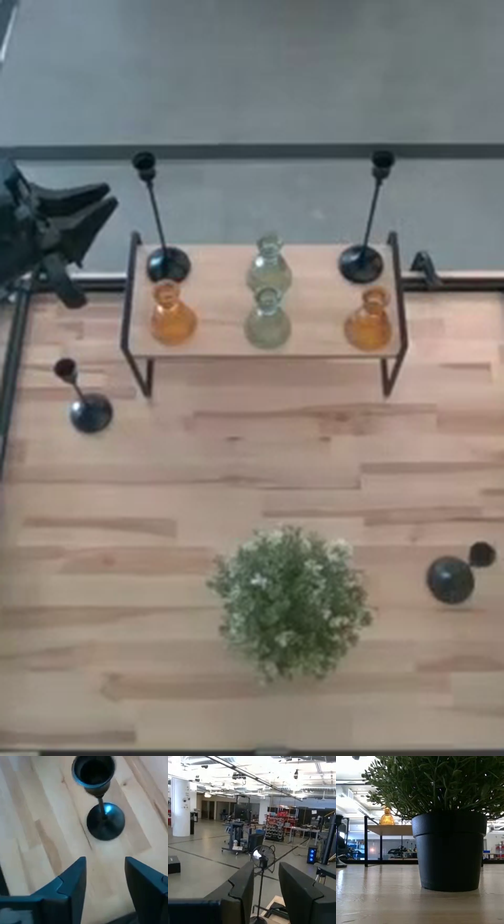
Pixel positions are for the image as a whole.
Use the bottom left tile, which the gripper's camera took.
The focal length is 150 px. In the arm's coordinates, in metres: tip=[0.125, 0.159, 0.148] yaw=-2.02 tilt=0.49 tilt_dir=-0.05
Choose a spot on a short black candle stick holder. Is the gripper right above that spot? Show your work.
Short black candle stick holder: pixel (104, 821)
Where the gripper would land: (118, 857)
Gap right in the image ≈ -0.024 m
Gap up in the image ≈ 0.063 m
Image right, in the arm's axes = (cos(yaw), sin(yaw)) = (cos(-2.02), sin(-2.02)) = (-0.434, -0.901)
Image up, in the arm's axes = (-sin(yaw), cos(yaw)) = (0.901, -0.434)
Move = gap right * image right + gap up * image up = -0.024 * (-0.434, -0.901) + 0.063 * (0.901, -0.434) = (0.067, -0.006) m
Goal = tip + move = (0.125, 0.159) + (0.067, -0.006) = (0.192, 0.153) m
Distance to move = sqrt(0.067^2 + (-0.006)^2) = 0.067 m
Lined up (within 0.02 m)? 0.067 >= 0.02, so no
